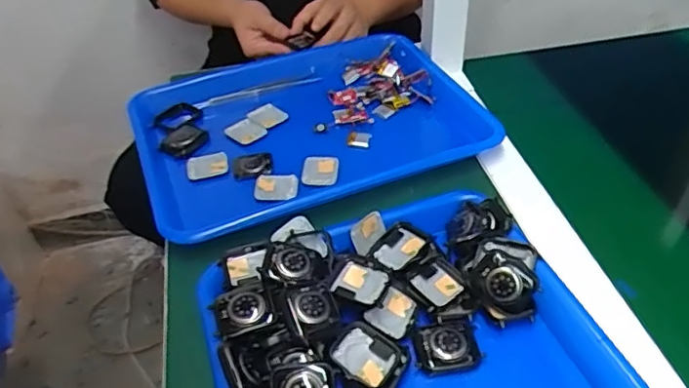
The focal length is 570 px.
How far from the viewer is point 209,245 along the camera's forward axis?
0.499 m

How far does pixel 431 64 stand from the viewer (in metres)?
0.642

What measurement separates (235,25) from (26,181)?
0.797m

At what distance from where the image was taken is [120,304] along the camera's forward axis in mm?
1336

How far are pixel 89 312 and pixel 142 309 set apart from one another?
0.394 ft

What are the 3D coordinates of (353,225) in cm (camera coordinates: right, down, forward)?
(0.7, 2.5, 45.9)

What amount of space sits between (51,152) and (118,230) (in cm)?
25.1

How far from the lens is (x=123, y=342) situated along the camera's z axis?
4.154 feet

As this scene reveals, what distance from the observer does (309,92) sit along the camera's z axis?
661 mm

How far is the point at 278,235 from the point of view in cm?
44.2

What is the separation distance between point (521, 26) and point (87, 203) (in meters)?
1.129

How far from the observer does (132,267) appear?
1435 mm

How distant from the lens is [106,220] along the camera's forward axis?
1478 mm

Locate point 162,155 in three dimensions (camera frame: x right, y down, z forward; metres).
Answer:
(-0.184, -0.039, 0.582)

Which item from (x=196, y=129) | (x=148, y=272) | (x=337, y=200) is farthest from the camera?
(x=148, y=272)

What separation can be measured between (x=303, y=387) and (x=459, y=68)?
432 mm

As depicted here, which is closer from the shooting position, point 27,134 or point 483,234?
point 483,234

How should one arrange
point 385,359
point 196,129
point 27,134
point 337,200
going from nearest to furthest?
1. point 385,359
2. point 337,200
3. point 196,129
4. point 27,134

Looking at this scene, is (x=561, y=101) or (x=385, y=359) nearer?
(x=385, y=359)

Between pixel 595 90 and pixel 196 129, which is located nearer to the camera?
pixel 196 129

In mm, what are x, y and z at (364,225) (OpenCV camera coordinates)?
(16, 25, 456)

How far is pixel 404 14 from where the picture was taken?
0.923 meters

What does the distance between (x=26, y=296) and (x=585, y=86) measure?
4.118 feet
